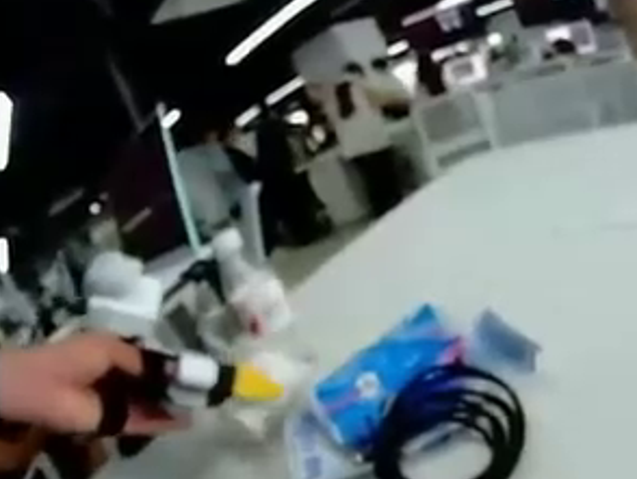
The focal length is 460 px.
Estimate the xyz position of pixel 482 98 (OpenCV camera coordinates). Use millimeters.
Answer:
(1075, -1020, 2964)

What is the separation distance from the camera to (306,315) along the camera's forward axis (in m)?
0.67

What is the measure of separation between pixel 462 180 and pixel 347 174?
10.391 ft

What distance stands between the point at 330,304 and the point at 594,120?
845 millimetres

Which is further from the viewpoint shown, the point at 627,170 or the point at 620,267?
the point at 627,170

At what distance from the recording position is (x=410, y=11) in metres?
3.76

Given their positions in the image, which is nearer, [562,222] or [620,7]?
[562,222]

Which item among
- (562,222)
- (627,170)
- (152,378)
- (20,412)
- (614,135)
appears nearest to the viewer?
(20,412)

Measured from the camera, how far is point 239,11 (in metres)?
4.09

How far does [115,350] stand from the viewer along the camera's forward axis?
0.33m

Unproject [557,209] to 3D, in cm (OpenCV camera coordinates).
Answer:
(33.4, -5.5, 59.2)

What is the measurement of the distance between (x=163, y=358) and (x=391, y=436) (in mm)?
192

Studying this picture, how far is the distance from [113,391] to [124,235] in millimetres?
619

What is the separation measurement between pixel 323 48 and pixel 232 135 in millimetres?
1241

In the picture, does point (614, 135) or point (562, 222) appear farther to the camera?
point (614, 135)

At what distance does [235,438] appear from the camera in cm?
44.0

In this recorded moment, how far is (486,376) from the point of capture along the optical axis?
0.28 metres

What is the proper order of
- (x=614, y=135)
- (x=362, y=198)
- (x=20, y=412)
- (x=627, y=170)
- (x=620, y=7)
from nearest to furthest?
(x=20, y=412) < (x=627, y=170) < (x=614, y=135) < (x=620, y=7) < (x=362, y=198)

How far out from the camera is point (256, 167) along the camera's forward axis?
4.50 meters

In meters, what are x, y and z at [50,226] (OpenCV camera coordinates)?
(-2.791, -0.281, 4.222)

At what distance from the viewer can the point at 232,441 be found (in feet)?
1.45

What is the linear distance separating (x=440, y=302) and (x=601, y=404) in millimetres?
262

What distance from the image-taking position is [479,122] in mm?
3004
